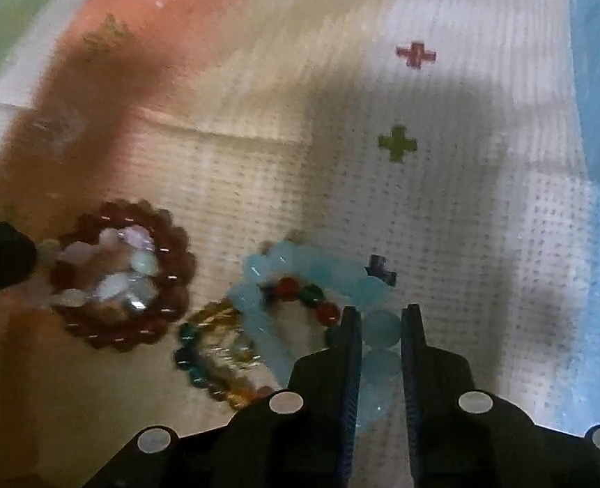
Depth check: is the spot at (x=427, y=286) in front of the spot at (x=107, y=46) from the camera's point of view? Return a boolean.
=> True
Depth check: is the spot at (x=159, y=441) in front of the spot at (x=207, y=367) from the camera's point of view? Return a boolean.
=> True
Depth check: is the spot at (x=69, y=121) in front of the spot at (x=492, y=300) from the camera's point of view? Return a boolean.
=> False
